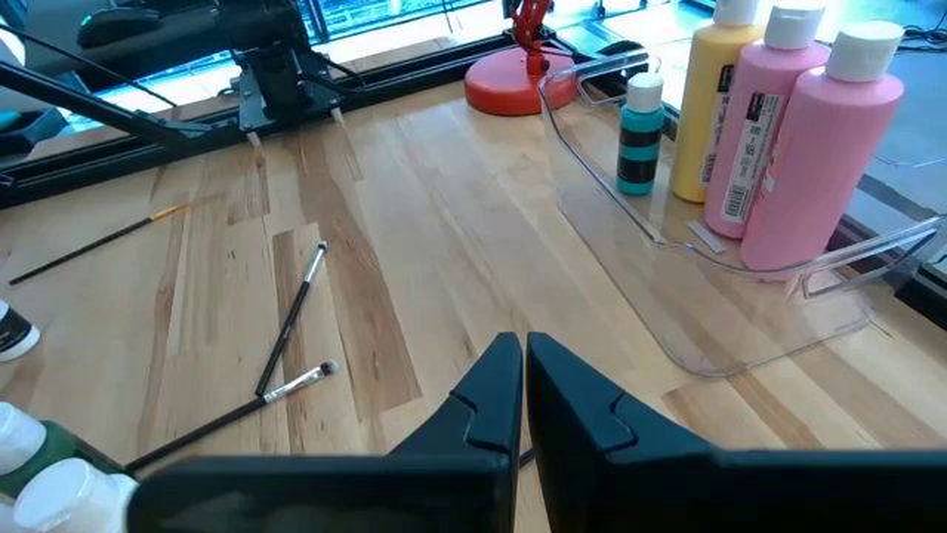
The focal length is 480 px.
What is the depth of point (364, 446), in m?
0.293
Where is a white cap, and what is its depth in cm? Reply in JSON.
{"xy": [869, 39], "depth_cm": 23.3}
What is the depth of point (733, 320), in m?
0.325
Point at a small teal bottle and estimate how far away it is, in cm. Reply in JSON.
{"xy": [642, 110], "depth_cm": 37.6}
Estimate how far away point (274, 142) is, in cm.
59.7
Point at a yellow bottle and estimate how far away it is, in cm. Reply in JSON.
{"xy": [721, 37], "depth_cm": 31.9}
